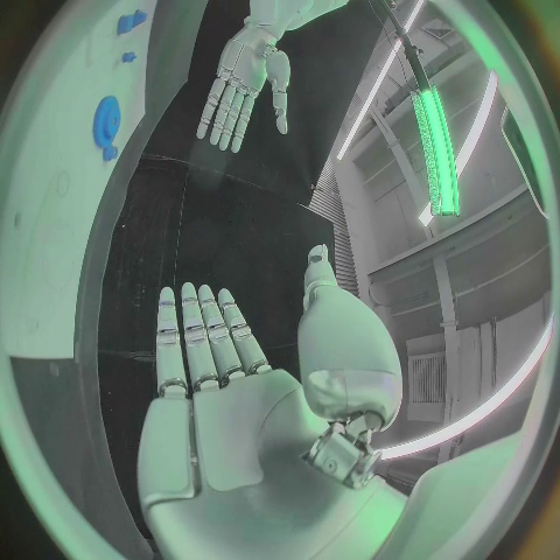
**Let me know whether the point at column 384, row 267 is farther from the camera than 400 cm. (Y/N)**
N

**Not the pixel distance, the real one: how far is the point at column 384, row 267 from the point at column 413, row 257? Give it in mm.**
about 401 mm

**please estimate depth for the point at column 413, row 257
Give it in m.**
about 1.426 m

